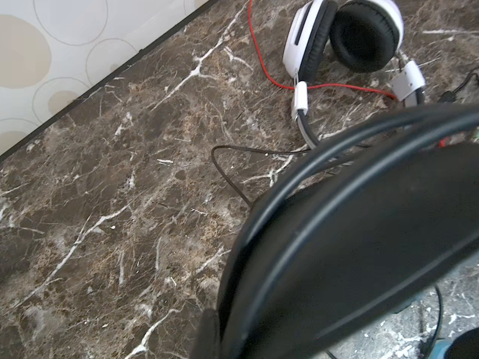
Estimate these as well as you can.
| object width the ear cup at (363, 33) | 9.5 centimetres. |
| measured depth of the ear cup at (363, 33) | 34.0 centimetres. |
